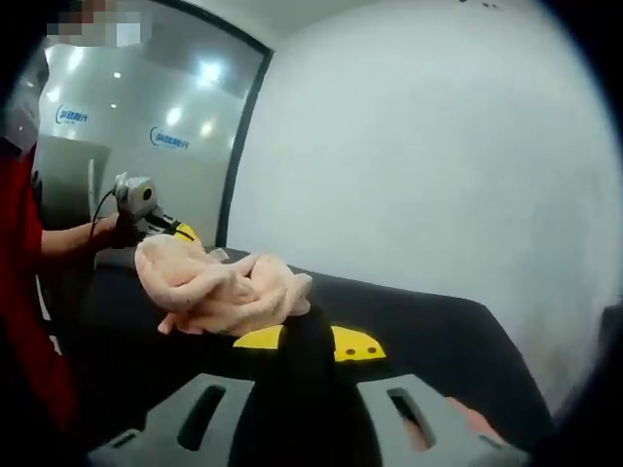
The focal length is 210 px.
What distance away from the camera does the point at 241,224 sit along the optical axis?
1.073 meters

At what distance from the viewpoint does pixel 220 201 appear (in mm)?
1151

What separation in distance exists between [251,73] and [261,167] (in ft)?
2.851

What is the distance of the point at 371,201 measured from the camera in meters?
0.656

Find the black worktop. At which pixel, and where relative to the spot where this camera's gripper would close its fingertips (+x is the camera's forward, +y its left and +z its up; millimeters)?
(419, 321), offset (174, -180, -99)

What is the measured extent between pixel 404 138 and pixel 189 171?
1050 mm

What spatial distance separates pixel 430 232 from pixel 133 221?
70.7 cm

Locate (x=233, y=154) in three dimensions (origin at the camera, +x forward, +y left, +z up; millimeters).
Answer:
(1158, 480, 495)

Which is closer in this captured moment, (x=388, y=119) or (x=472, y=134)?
(x=472, y=134)

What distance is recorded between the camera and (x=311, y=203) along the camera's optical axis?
31.86 inches

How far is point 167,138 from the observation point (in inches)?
32.16

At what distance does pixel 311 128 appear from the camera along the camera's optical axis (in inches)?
33.38

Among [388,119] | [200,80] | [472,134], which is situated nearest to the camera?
[472,134]

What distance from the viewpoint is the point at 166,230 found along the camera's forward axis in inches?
11.94

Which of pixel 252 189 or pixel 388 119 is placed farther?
pixel 252 189

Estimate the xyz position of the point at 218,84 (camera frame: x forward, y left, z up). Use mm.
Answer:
(969, 587, 958)

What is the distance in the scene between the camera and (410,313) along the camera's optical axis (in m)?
0.342

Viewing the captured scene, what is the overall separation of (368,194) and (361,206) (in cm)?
4.9
